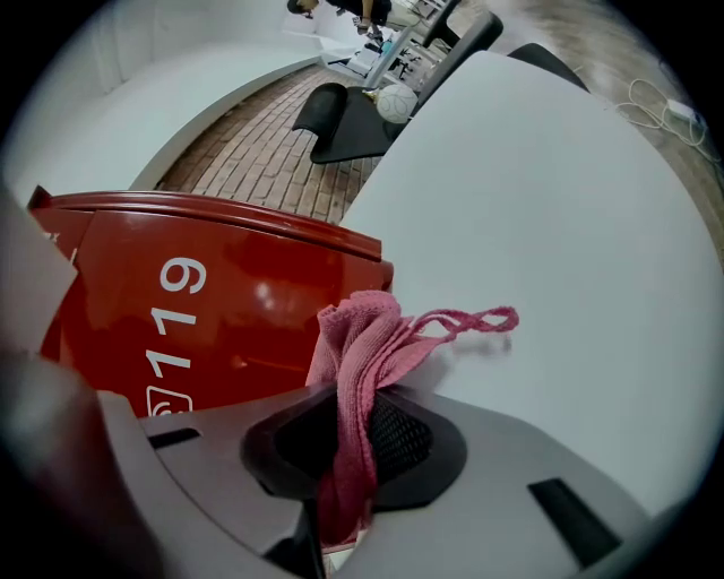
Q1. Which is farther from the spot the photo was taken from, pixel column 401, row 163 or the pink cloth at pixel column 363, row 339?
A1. Pixel column 401, row 163.

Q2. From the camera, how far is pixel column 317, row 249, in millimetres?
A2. 130mm.

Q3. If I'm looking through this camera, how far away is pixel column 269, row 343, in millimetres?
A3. 103mm.

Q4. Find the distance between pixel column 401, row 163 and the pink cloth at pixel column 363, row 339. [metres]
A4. 0.234m.

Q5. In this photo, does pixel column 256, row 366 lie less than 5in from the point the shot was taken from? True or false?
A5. True.

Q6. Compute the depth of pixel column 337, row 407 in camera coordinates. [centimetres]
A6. 9.1cm.

